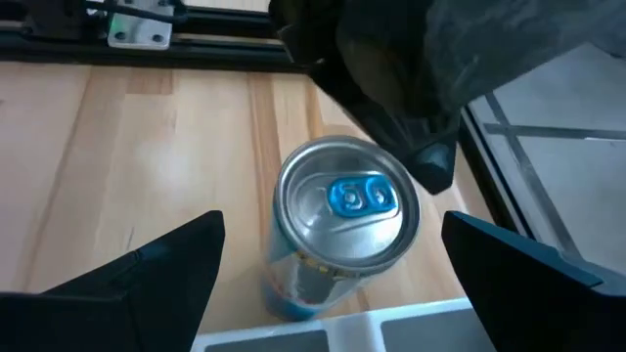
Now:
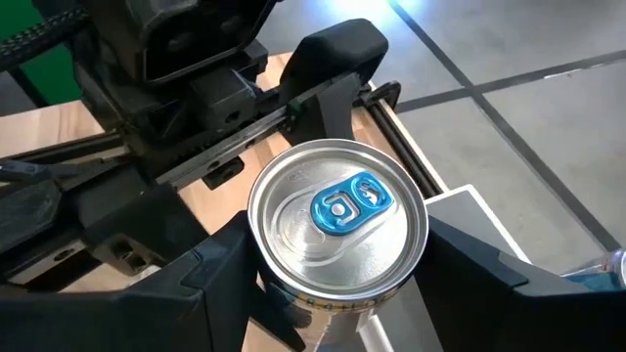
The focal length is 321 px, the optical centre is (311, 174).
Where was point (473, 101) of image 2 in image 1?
[506, 139]
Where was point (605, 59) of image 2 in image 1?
out of view
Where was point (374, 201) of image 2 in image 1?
moved
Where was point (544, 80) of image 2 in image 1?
[584, 141]
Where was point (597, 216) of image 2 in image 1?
hidden
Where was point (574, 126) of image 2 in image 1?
[606, 199]
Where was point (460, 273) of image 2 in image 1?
on the gripper
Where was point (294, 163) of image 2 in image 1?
moved
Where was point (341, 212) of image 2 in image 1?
moved
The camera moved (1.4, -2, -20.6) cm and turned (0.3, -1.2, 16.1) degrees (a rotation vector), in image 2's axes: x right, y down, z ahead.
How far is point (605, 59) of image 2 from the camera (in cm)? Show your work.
Same point in image 1: out of view, so can't triangulate
Depth ≈ 199.3 cm
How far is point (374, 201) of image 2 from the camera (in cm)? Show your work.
Same point in image 1: it moved, so can't triangulate
Depth ≈ 9.6 cm
